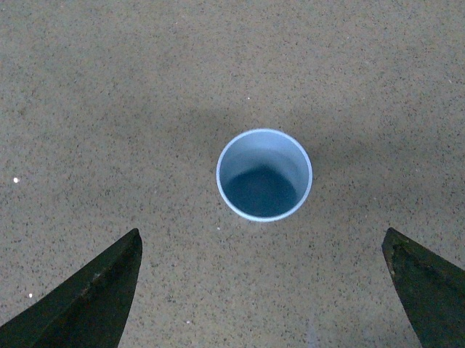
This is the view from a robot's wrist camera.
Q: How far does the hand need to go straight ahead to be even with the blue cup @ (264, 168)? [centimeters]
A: 20.6
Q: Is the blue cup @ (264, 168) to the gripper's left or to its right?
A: right
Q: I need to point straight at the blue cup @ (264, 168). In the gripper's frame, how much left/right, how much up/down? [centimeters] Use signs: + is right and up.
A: [2.7, -8.2]
